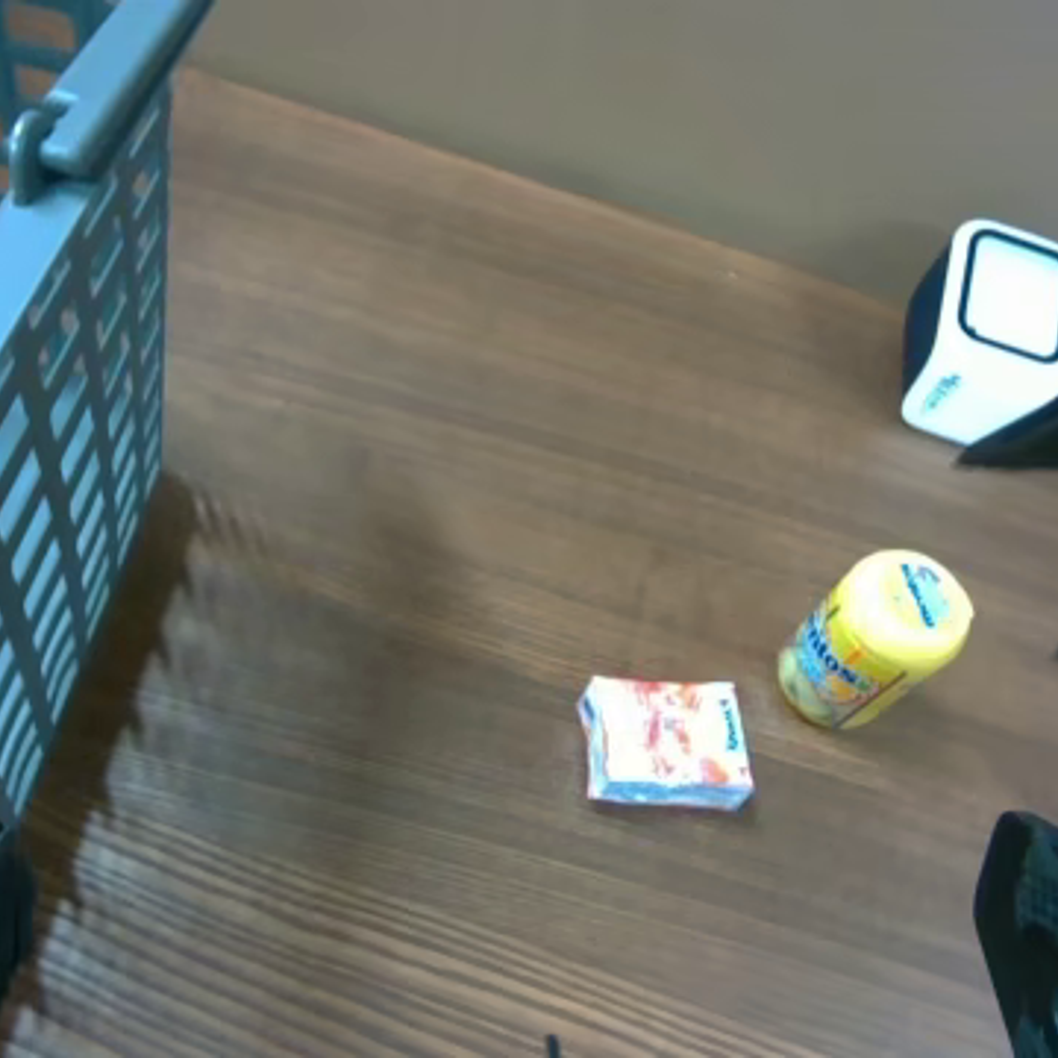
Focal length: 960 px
Along its longest axis, how long is the yellow container at <886, 633>? Give it in cm.
=> 10
the yellow container at <886, 633> how wide
Give it in cm.
=> 5
